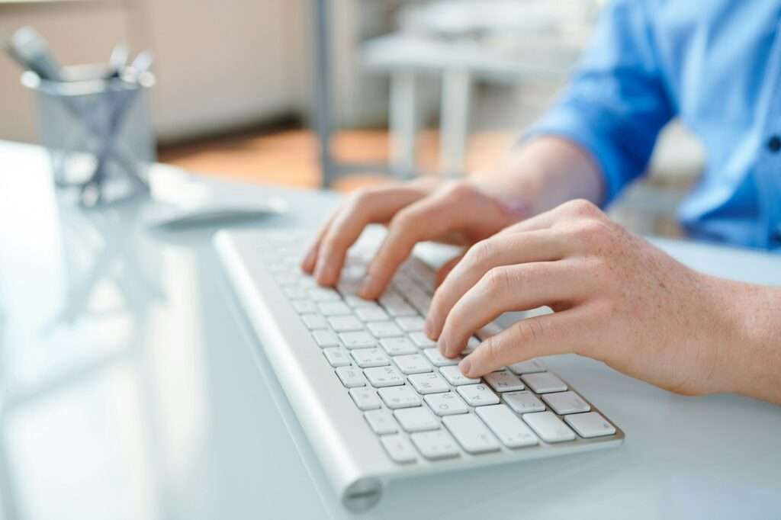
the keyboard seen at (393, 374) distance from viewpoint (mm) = 566
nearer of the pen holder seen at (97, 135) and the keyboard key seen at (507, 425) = keyboard key
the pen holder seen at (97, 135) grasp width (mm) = 96
